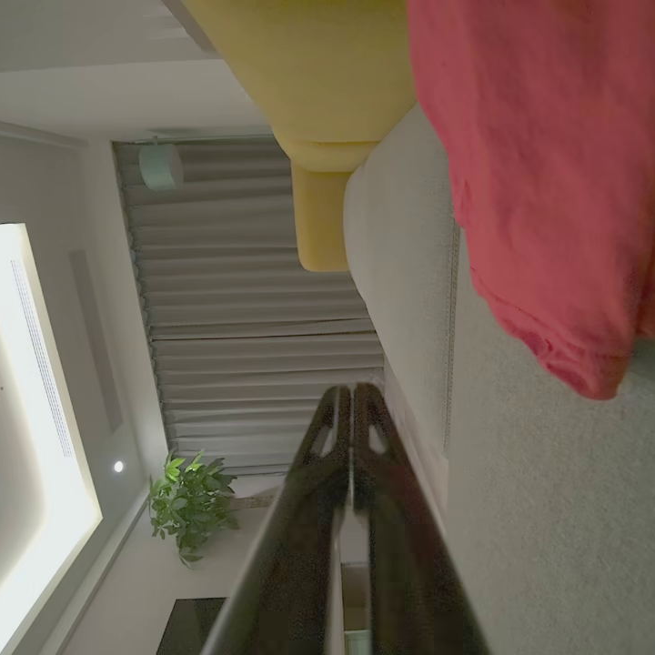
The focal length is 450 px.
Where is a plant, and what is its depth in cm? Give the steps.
Location: (190, 494)
Opposite edges: (154, 532), (225, 474)
Span in the image = √((225 − 154)² + (532 − 474)²) = 92 px
Physical span ≈ 66.5 cm
Distance = focal length × physical span ÷ span in the image = 450 × 66.5 ÷ 92 = 325.3 cm
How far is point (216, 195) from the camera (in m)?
3.523
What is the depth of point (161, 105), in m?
2.236
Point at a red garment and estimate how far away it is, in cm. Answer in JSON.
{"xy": [559, 80], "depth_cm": 15.0}
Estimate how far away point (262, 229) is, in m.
3.620
